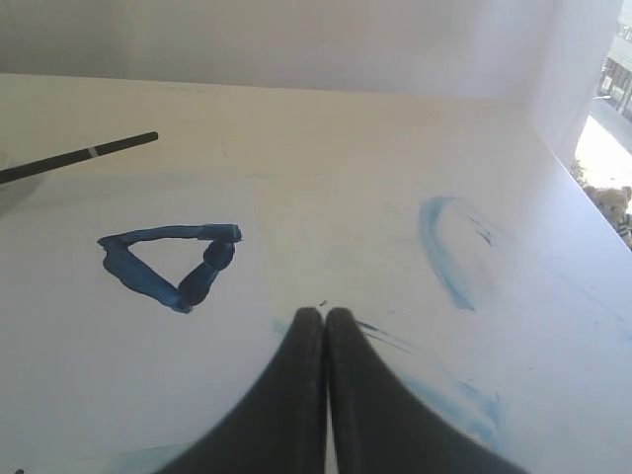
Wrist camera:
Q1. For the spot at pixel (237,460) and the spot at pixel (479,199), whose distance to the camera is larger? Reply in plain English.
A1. For the spot at pixel (237,460) versus the spot at pixel (479,199), the deeper object is the spot at pixel (479,199).

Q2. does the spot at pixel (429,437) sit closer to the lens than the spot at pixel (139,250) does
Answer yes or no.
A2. yes

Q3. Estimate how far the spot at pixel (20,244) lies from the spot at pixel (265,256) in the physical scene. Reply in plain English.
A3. The distance of the spot at pixel (265,256) from the spot at pixel (20,244) is about 195 millimeters.

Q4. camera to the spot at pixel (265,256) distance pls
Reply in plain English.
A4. Relative to the camera, the spot at pixel (265,256) sits at a depth of 396 millimeters.

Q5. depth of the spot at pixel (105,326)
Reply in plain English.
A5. The photo places the spot at pixel (105,326) at a depth of 328 millimeters.

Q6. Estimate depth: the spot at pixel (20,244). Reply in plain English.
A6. Along the camera's viewing axis, the spot at pixel (20,244) is 393 millimeters out.

